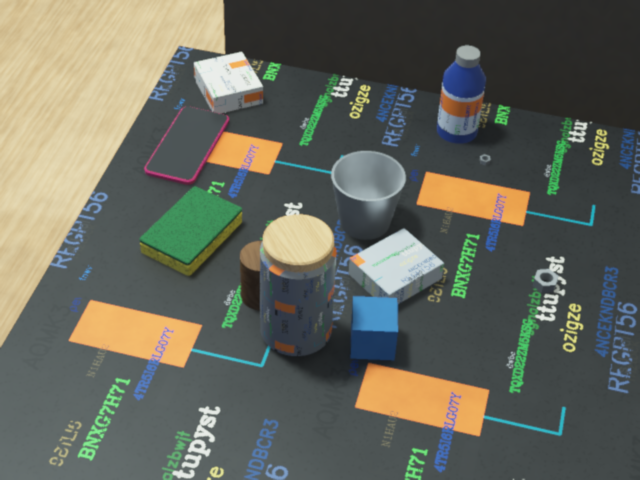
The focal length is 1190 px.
Query: Which is closer to where the photo was taken from, the surface at <391, 329> or the phone at pixel <187, 145>?
Result: the surface at <391, 329>
Query: Range to the jar at pixel <297, 284>? (Unit: feet)
Result: 4.1 ft
Query: Would the surface at <285, 52> be farther from the viewpoint than the surface at <76, 100>?
Result: no
Query: 2 ft — is the surface at <219, 355> closer than that to the camera?
Result: no
Query: How long would a straight line from the phone at pixel <187, 145> to the box at pixel <396, 267> be? (Unit: feet)
Result: 1.2 ft
Query: Find the depth of the box at pixel <396, 267>. (Unit: feet)
Result: 4.6 ft
